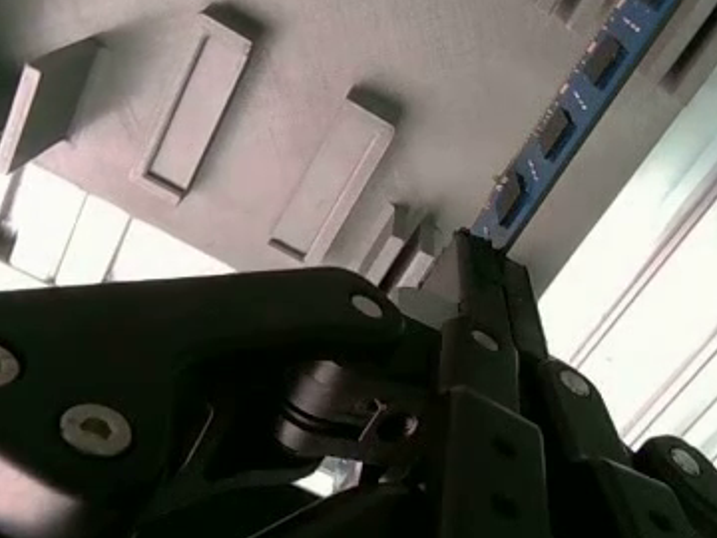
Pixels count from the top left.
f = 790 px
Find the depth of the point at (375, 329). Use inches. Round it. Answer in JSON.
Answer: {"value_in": 4}
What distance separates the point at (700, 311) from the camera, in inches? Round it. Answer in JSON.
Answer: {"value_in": 11}
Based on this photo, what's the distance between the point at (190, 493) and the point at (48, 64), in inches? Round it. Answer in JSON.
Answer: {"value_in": 6}
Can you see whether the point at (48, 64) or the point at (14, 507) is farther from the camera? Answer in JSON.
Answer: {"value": "point at (48, 64)"}
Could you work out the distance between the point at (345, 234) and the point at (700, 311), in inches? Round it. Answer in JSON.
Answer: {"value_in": 5}
